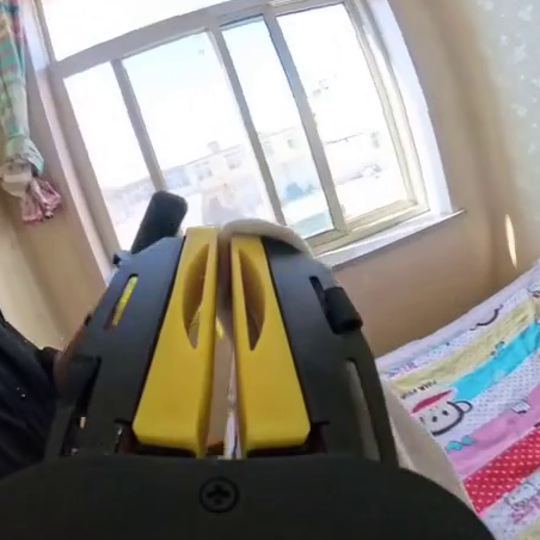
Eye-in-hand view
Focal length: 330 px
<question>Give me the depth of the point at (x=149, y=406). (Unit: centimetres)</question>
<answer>Along the camera's viewing axis, the point at (x=149, y=406) is 6.3 centimetres out.</answer>
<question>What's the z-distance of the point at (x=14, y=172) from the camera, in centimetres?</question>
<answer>From the lens, the point at (x=14, y=172) is about 115.1 centimetres away.</answer>
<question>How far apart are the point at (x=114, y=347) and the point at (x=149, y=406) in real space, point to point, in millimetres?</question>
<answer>The actual distance between the point at (x=114, y=347) and the point at (x=149, y=406) is close to 18 millimetres.</answer>
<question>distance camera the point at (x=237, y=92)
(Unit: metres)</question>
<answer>The point at (x=237, y=92) appears at a camera distance of 1.566 metres.</answer>
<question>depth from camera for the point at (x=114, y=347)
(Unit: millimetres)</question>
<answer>The point at (x=114, y=347) appears at a camera distance of 72 millimetres.</answer>
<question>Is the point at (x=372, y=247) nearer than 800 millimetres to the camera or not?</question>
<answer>No.</answer>
